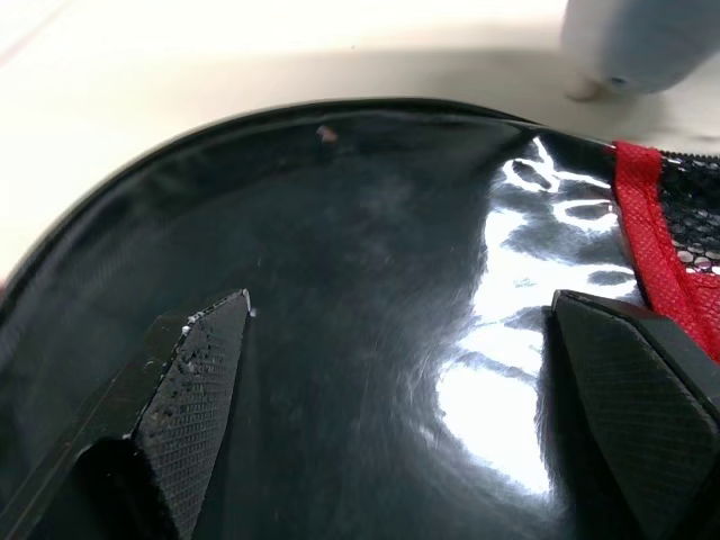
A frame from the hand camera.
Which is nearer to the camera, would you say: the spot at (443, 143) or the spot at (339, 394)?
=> That would be the spot at (339, 394).
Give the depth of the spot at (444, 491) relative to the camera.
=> It's roughly 84 mm from the lens.
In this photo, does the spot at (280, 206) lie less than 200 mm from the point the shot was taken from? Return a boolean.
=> True
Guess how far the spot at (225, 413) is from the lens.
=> I'd say 83 mm.
